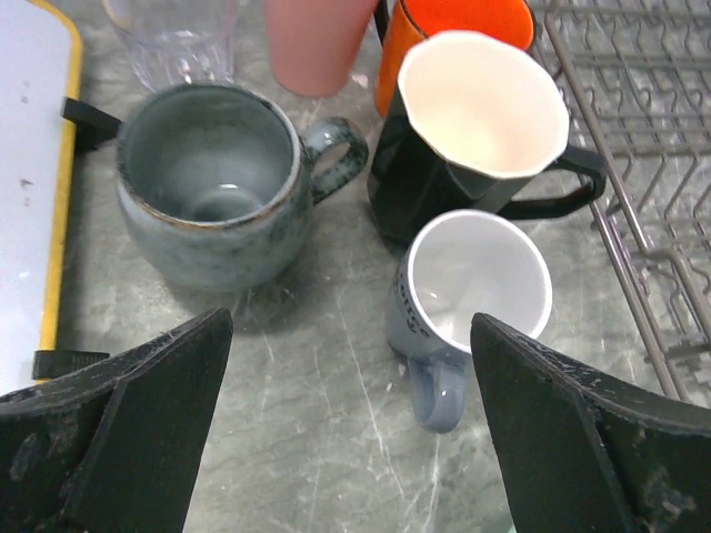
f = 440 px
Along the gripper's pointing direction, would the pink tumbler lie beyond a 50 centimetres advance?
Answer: no
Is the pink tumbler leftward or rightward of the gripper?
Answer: left
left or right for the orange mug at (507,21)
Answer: right
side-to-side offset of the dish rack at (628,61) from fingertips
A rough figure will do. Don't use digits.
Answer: right by twenty-five centimetres
